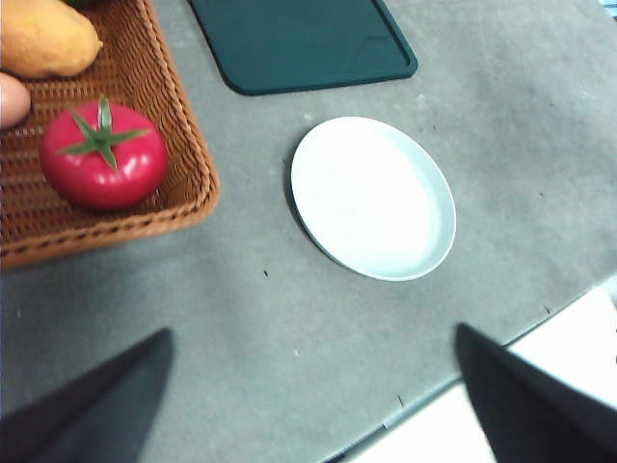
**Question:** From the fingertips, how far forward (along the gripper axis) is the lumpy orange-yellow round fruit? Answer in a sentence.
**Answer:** The lumpy orange-yellow round fruit is 25.6 cm ahead.

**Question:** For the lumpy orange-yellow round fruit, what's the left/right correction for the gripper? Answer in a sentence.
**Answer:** My estimate is 20.2 cm left.

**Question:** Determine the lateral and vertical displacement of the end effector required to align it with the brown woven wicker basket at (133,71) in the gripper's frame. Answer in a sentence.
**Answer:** Go 16.1 cm left and 6.7 cm up.

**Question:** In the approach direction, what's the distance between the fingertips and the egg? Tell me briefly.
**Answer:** Roughly 23.3 cm ahead of the tips.

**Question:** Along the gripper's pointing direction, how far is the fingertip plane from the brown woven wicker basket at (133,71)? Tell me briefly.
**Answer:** Close to 30.5 cm.

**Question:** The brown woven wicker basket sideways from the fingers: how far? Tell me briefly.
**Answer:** Best guess: 16.1 cm left.

